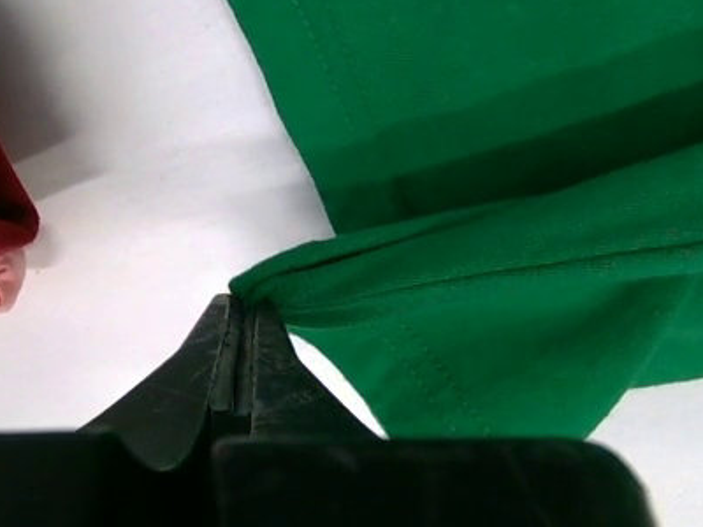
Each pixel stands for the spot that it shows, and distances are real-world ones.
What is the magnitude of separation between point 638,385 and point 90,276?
159mm

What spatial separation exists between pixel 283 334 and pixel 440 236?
5.2cm

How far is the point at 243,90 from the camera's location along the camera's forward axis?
158 millimetres

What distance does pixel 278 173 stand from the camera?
0.561 feet

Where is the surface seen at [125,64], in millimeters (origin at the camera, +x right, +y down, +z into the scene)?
(-54, -48, 158)

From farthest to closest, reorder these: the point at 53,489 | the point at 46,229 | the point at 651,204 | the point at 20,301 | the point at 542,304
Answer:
the point at 20,301
the point at 46,229
the point at 542,304
the point at 651,204
the point at 53,489

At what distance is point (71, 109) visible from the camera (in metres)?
0.168

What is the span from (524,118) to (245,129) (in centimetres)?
6.4

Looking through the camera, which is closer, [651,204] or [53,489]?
[53,489]

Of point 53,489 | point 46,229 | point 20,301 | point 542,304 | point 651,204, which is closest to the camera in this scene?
point 53,489

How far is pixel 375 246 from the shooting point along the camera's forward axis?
0.516 ft

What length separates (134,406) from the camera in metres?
0.084

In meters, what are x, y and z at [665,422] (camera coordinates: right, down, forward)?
(0.088, 0.045, 0.206)

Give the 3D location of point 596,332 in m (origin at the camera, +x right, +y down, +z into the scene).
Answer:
(0.058, 0.016, 0.172)

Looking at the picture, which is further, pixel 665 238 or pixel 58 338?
pixel 58 338

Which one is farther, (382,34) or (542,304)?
(542,304)

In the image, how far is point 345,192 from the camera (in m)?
0.168

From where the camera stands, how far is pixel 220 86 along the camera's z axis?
158 millimetres

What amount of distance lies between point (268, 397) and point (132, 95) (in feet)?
0.343

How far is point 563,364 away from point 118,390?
15.1 cm

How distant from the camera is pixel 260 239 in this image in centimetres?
18.6

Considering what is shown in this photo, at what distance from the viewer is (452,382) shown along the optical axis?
0.617ft

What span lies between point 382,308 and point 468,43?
6.2cm
